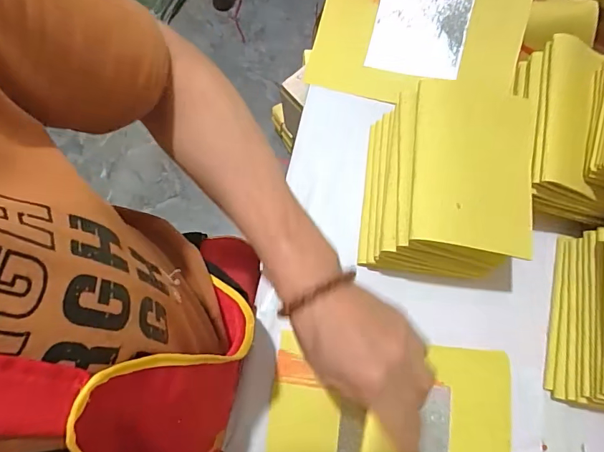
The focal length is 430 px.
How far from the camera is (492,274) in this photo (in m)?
0.428

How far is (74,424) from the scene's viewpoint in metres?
0.166

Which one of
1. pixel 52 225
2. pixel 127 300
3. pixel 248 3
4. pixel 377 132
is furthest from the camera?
pixel 248 3

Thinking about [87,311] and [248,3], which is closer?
[87,311]

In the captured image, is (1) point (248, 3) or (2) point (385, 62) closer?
(2) point (385, 62)

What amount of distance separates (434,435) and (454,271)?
15.6cm

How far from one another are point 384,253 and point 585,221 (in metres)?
0.212

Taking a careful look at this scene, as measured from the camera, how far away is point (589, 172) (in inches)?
15.29

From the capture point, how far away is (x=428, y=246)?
371 mm

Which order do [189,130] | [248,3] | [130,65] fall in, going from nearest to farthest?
1. [130,65]
2. [189,130]
3. [248,3]

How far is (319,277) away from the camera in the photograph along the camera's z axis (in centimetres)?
27.7

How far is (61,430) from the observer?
0.537 ft

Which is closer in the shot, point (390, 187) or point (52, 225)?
point (52, 225)

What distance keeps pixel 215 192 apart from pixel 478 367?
0.303 meters

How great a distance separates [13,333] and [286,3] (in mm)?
1714

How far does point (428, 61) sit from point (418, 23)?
0.051 meters

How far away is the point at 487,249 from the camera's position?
36.4 centimetres

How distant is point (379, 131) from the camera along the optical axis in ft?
1.547

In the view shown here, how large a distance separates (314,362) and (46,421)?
6.10 inches

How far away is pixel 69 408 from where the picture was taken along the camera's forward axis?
165 mm

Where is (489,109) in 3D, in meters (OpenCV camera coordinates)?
(0.184, -0.114, 0.421)

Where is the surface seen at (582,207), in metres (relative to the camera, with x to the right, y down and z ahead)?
(0.271, -0.018, 0.416)

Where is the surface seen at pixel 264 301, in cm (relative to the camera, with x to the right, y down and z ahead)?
(-3.9, 7.8, 44.7)
